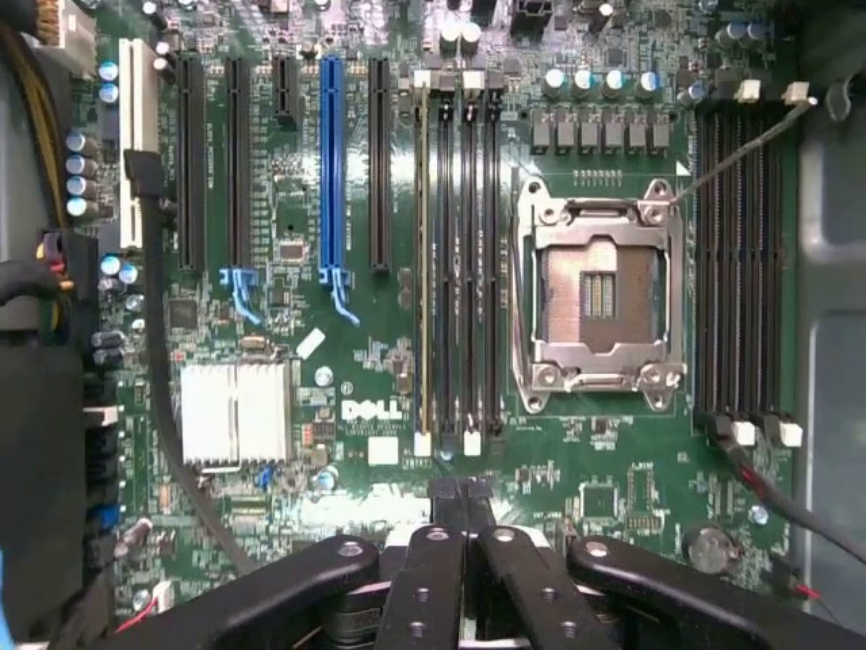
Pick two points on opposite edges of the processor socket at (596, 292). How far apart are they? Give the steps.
Actual size ~ 8.3 cm
Endpoints: (595, 199), (599, 390)
Apparent size = sqrt((599 - 595)**2 + (390 - 199)**2) = 191 px
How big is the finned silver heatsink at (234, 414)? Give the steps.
Actual size ~ 4.6 cm
Endpoints: (182, 416), (290, 413)
Apparent size = sqrt((290 - 182)**2 + (416 - 413)**2) = 108 px
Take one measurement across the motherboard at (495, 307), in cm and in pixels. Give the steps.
Actual size ~ 31.0 cm
Endpoints: (100, 307), (793, 307)
Apparent size = 793 - 100 = 693 px
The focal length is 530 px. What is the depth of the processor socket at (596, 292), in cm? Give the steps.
Depth = focal length * actual size / apparent size = 530 * 8.3 / 191 = 23.0 cm
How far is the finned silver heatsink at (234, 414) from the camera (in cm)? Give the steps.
Depth = focal length * actual size / apparent size = 530 * 4.6 / 108 = 22.6 cm
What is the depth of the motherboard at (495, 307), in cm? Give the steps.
Depth = focal length * actual size / apparent size = 530 * 31.0 / 693 = 23.7 cm
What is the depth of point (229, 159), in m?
0.229
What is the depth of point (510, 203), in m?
0.235
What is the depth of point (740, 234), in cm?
23.8
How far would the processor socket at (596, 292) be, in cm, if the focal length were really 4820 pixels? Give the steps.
Depth = focal length * actual size / apparent size = 4820 * 8.3 / 191 = 209.5 cm
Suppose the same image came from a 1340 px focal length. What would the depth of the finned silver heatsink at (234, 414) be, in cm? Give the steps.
Depth = focal length * actual size / apparent size = 1340 * 4.6 / 108 = 57.1 cm
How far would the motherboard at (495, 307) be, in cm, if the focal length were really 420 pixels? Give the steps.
Depth = focal length * actual size / apparent size = 420 * 31.0 / 693 = 18.8 cm
